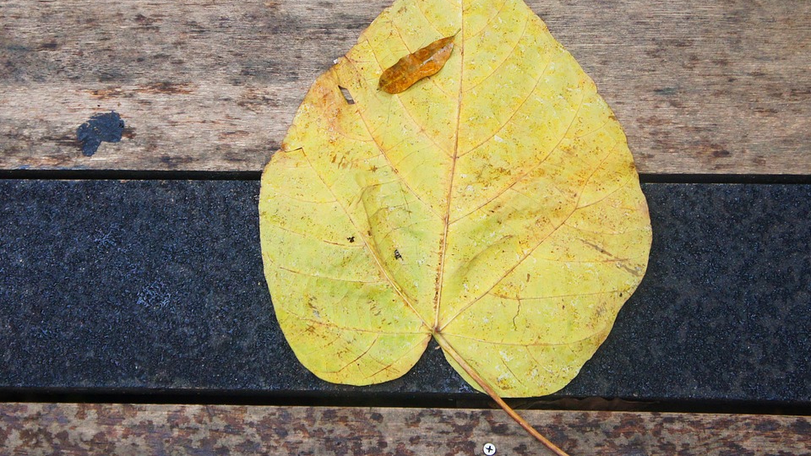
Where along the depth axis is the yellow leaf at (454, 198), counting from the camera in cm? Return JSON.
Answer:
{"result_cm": 41.4}
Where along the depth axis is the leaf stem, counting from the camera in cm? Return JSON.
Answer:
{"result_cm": 43.4}
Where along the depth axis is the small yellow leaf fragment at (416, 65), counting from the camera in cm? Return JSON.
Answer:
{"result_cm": 40.1}
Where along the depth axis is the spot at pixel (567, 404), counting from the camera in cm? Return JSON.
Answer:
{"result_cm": 47.0}
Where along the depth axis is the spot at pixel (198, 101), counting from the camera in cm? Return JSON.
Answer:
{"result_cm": 48.5}
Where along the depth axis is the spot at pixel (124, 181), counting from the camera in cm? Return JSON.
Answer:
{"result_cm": 48.6}
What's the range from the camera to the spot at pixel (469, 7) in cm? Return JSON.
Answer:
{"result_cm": 40.7}
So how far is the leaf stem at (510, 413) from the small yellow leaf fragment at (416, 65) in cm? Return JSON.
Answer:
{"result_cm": 18.5}
